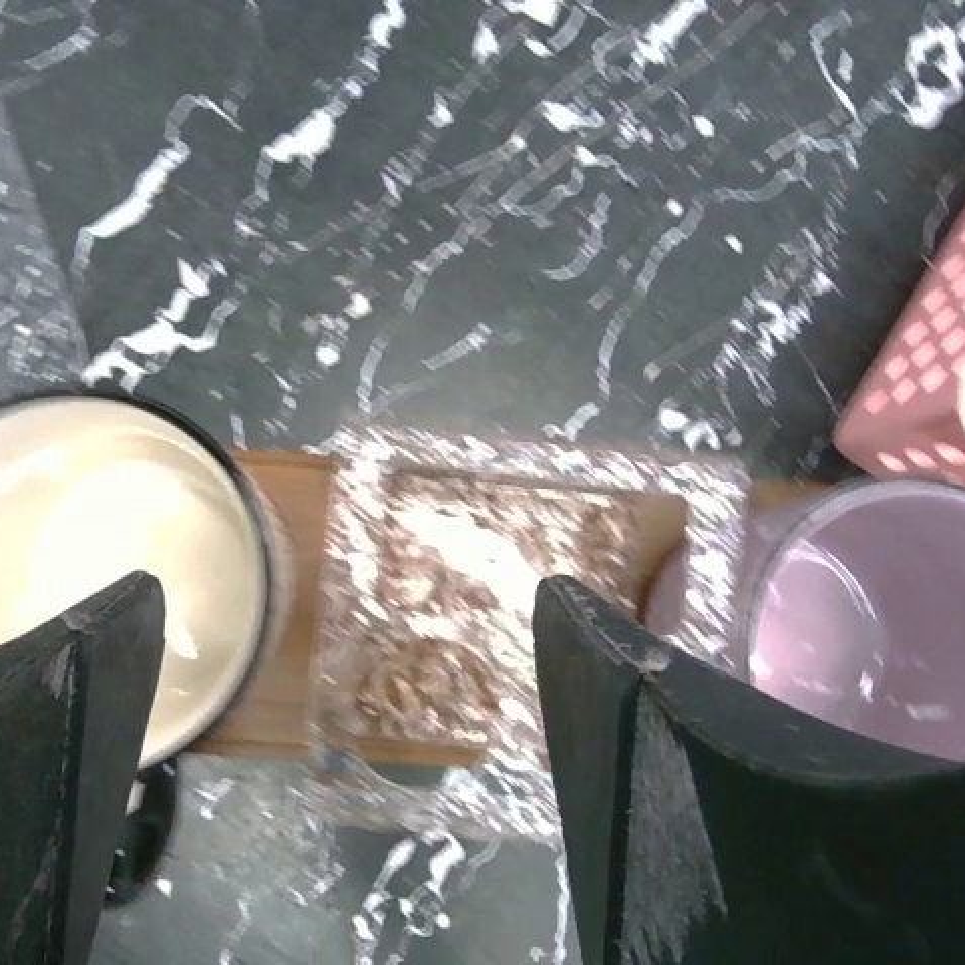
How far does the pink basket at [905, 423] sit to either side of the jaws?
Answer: Approximately 17.3cm right.
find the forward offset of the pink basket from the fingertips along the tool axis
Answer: About 10.9cm.
